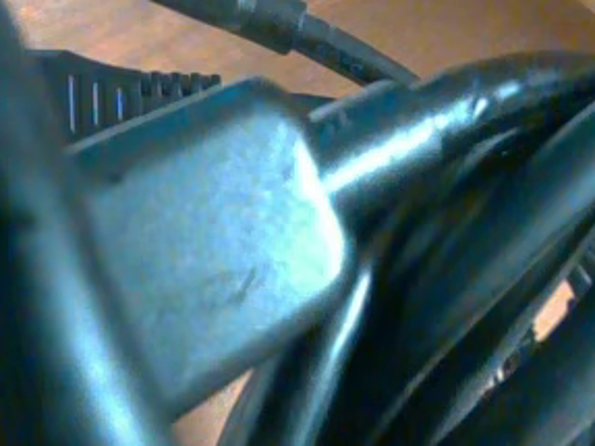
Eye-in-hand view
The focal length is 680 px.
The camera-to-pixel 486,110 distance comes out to 77 mm.
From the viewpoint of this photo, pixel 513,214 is 73 mm away.
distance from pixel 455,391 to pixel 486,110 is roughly 32 mm
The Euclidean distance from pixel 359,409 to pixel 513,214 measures 27 mm.
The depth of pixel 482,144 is 77 mm.
